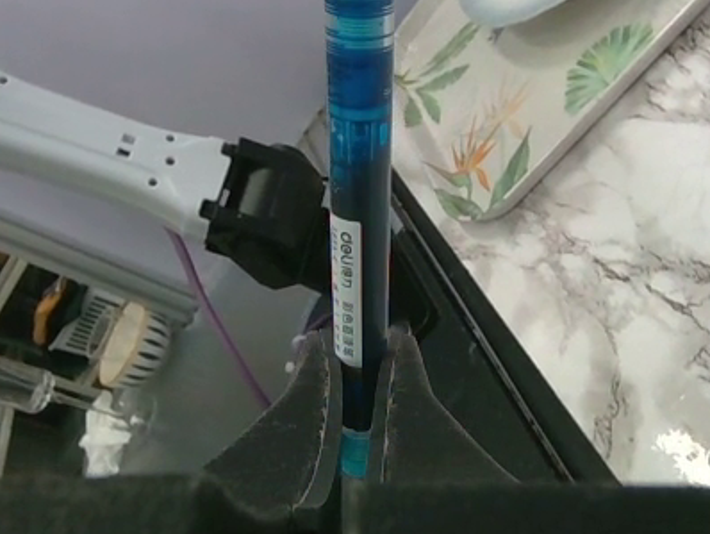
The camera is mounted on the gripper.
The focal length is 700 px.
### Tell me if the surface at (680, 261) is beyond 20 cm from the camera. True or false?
True

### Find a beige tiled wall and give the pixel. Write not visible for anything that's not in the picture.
not visible

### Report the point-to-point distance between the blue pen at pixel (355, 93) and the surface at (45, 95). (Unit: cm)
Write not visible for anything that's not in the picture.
42

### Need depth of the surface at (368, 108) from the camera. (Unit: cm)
10

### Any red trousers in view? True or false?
False

